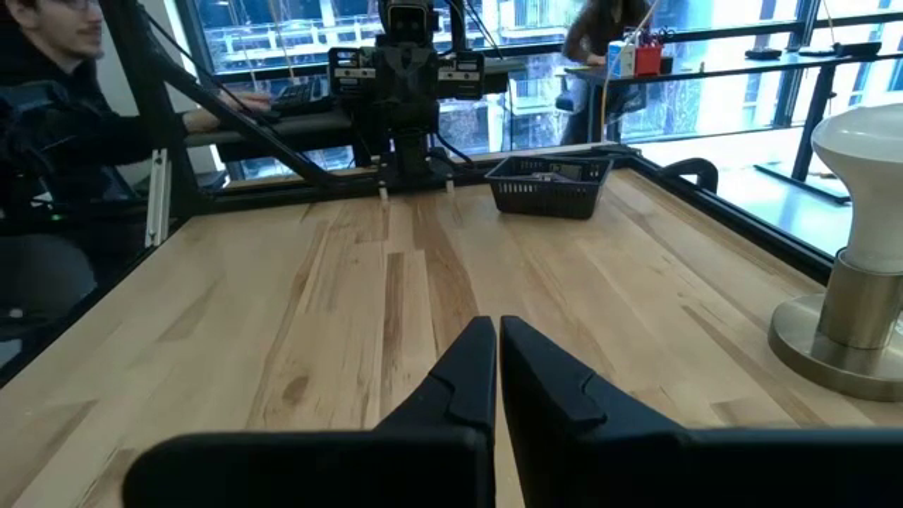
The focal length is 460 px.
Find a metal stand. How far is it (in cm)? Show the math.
Pixel: (835, 337)
Opposite edges: (835, 261), (835, 390)
Apparent span = 390 - 261 = 129 px
Physical span ≈ 8.7 cm
Depth = focal length * physical span / apparent span = 460 * 8.7 / 129 = 31.0 cm
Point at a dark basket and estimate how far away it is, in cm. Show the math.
Pixel: (531, 196)
Opposite edges: (491, 185), (600, 188)
Apparent span = sqrt((600 - 491)^2 + (188 - 185)^2) = 109 px
Physical span ≈ 14.2 cm
Depth = focal length * physical span / apparent span = 460 * 14.2 / 109 = 59.9 cm
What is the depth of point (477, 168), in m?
0.780
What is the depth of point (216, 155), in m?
0.941
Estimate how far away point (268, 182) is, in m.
0.787
